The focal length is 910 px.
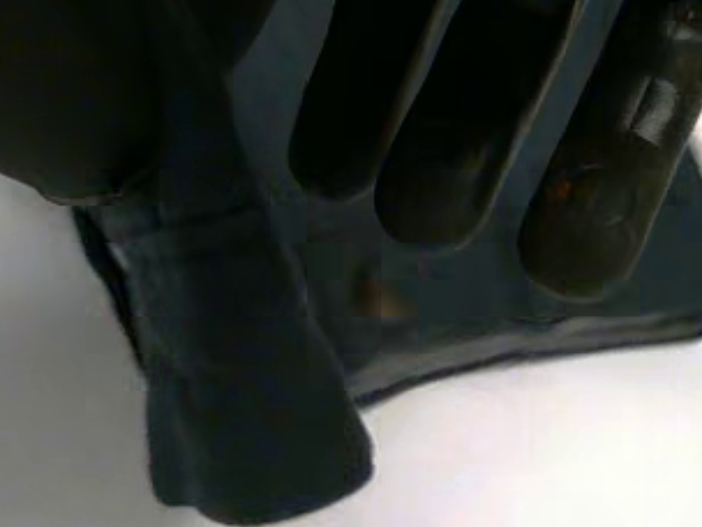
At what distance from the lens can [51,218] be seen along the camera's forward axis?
9.53 inches

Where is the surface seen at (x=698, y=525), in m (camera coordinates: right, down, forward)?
(0.141, 0.106, 0.375)

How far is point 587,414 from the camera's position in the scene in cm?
35.5

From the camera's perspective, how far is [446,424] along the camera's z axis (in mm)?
306

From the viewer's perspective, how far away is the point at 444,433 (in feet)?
0.998

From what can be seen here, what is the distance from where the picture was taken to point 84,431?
0.227 metres

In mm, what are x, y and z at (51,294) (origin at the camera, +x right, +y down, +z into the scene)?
(-78, 8, 234)

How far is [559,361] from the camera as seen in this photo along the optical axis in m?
0.355

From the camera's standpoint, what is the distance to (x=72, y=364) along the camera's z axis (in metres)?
0.231

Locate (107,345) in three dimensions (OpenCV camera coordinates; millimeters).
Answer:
(-65, 22, 239)

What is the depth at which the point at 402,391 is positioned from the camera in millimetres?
299

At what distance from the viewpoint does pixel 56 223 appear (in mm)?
243
